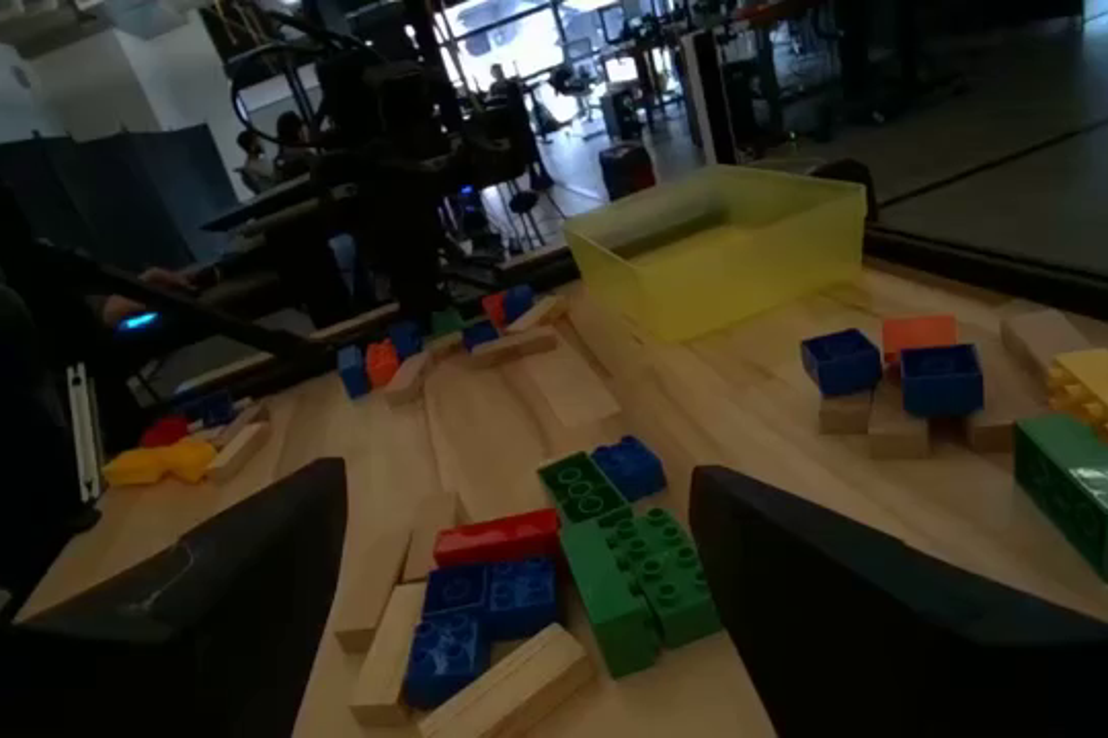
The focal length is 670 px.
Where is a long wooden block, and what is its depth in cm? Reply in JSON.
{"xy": [532, 341], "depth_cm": 59.3}
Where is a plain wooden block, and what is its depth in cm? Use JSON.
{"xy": [364, 597], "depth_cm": 35.3}
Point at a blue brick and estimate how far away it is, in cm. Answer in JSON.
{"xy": [842, 357], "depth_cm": 36.0}
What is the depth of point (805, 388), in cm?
41.1
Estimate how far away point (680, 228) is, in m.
0.744
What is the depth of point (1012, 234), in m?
2.298
